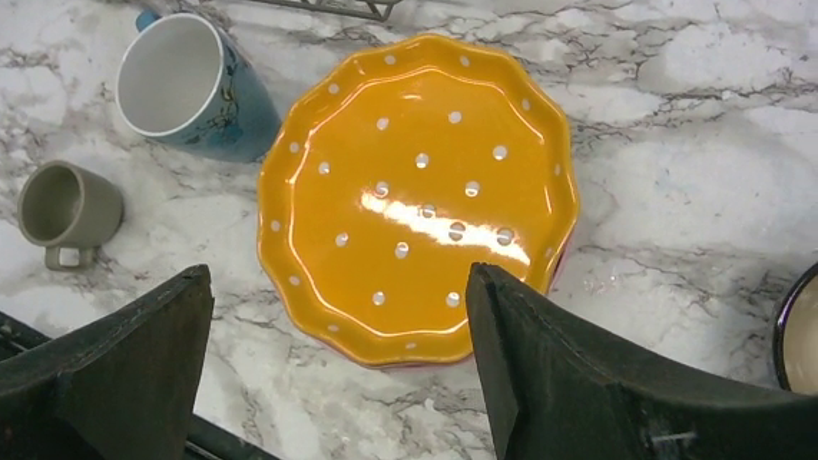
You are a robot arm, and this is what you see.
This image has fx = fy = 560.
To make the centring error on the blue mug worse, should the camera be rotated right or left?
Answer:
right
If you stood in front of the camera looking at it, would the blue mug be on your right?
Answer:
yes
